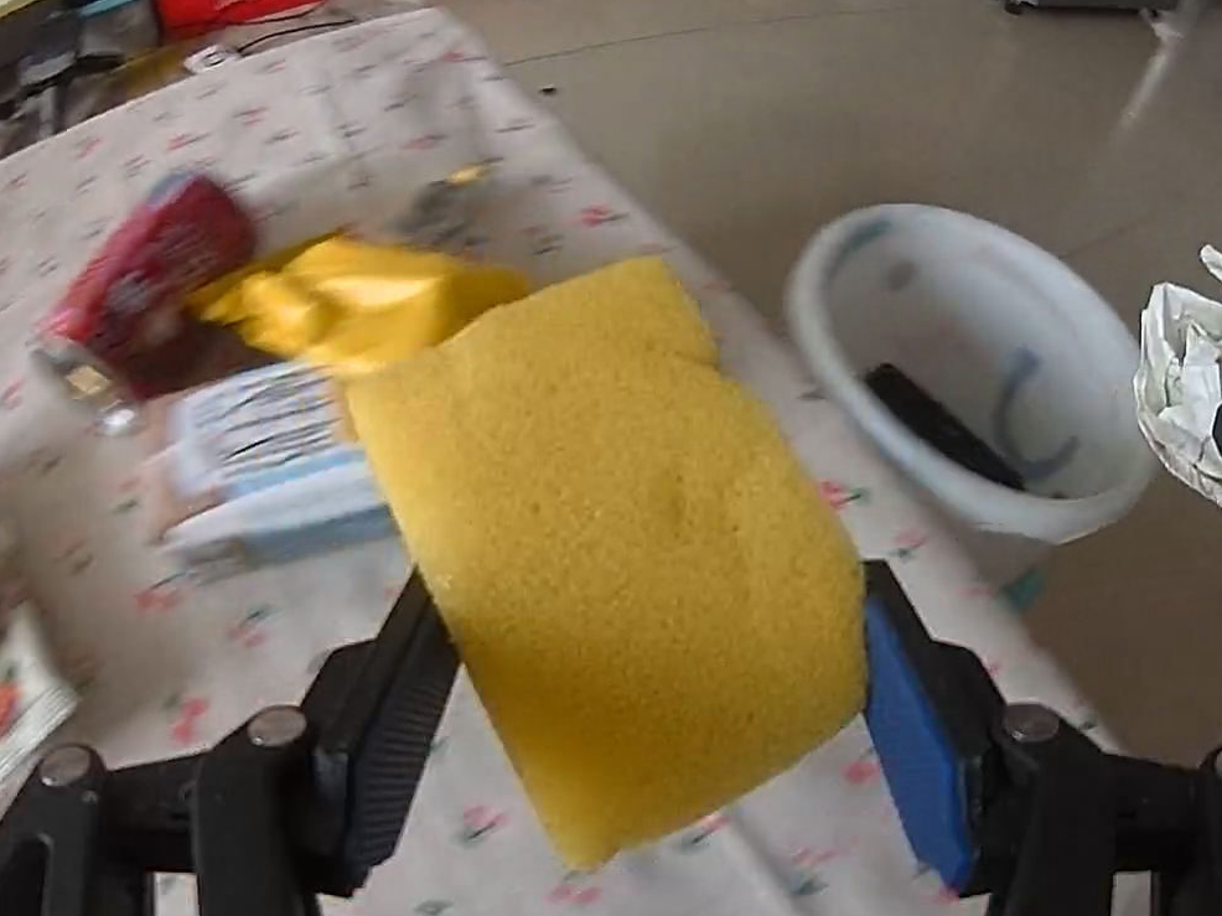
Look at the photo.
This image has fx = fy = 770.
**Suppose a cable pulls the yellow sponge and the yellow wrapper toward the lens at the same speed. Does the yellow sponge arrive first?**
yes

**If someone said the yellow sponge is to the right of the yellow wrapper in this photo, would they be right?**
yes

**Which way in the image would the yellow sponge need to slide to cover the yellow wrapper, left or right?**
left

